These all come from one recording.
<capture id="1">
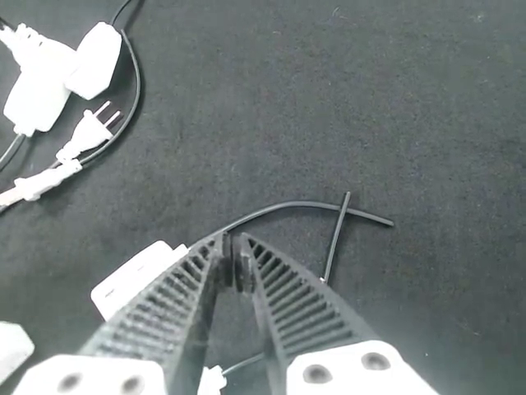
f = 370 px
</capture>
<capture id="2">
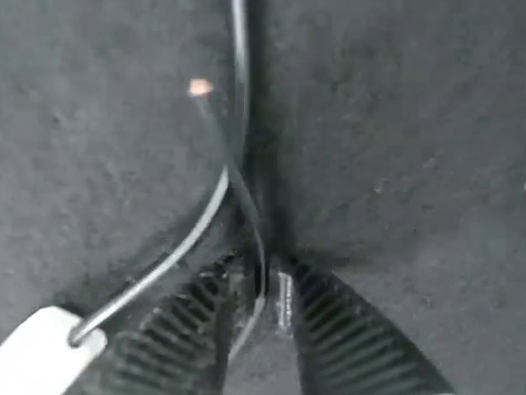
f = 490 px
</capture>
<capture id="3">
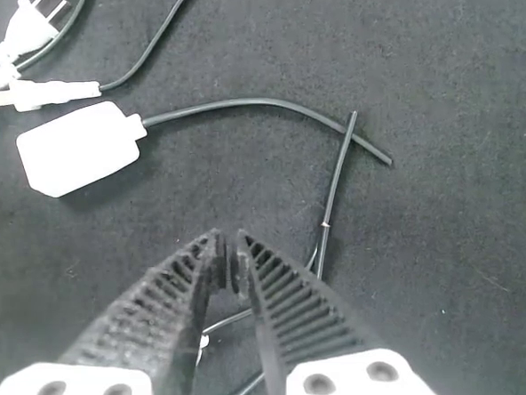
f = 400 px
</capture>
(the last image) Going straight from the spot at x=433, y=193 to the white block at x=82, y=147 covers 0.163 metres.
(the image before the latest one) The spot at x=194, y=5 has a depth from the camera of 0.091 metres.
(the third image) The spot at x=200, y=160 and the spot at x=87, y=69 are 0.078 metres apart.
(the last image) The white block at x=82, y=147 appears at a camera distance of 0.184 metres.
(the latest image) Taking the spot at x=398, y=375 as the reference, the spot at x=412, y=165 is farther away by 0.109 metres.
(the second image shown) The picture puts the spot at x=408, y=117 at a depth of 0.098 metres.
